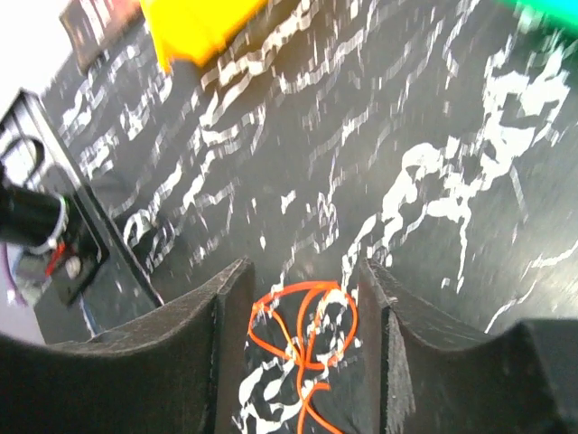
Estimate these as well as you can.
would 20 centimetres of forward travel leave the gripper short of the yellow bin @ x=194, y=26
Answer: Yes.
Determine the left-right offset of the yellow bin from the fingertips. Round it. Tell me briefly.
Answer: Something like 11 centimetres left.
